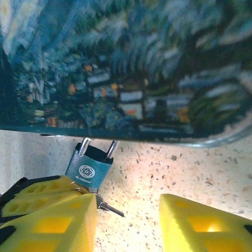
depth from camera for the speckled table near x=207, y=163
A: 11.1 cm
B: 6.3 cm
Answer: A
Pick the farther one: the spot at pixel x=100, y=169 or the spot at pixel x=113, y=185.
A: the spot at pixel x=113, y=185
B: the spot at pixel x=100, y=169
Answer: A
I'd like the distance from the camera to the padlock near x=88, y=166.
A: 24.8 cm
B: 17.5 cm
C: 35.2 cm
D: 12.3 cm
Answer: D
From the camera's viewpoint, is the spot at pixel x=211, y=201 closer in than the spot at pixel x=48, y=211?
A: Yes
B: No
Answer: B
Tell me if the spot at pixel x=141, y=161 is farther away than the spot at pixel x=45, y=113.
A: No
B: Yes
Answer: B
How far is the spot at pixel x=182, y=223 from me, looking through this camera?
A: 2.1 cm
B: 3.7 cm
C: 1.2 cm
D: 6.5 cm
Answer: D
